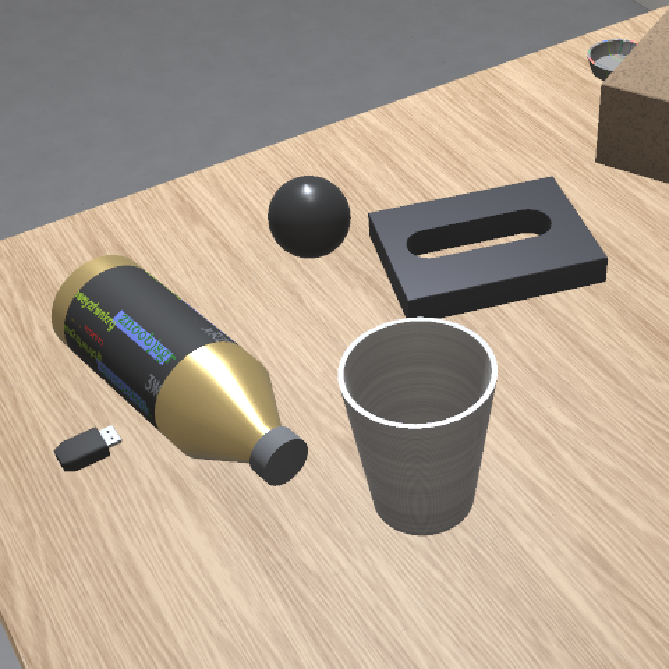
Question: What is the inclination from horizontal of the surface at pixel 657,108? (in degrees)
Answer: 90 degrees.

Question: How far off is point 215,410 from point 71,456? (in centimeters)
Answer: 10cm.

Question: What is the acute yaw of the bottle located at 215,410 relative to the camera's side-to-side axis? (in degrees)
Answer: 50 degrees.

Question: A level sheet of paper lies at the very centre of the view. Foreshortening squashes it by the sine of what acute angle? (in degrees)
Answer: 42 degrees.

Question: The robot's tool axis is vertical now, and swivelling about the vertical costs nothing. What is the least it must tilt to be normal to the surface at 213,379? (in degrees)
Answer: 30 degrees.

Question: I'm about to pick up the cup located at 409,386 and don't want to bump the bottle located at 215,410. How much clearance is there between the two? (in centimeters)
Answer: 3cm.

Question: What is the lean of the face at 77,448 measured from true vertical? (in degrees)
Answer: 89 degrees.

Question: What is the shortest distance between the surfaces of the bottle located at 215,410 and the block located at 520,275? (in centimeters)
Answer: 11cm.

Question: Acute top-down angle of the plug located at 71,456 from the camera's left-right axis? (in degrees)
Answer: 31 degrees.

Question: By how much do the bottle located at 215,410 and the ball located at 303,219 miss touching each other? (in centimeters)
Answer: 9cm.

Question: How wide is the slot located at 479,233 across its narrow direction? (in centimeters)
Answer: 3cm.

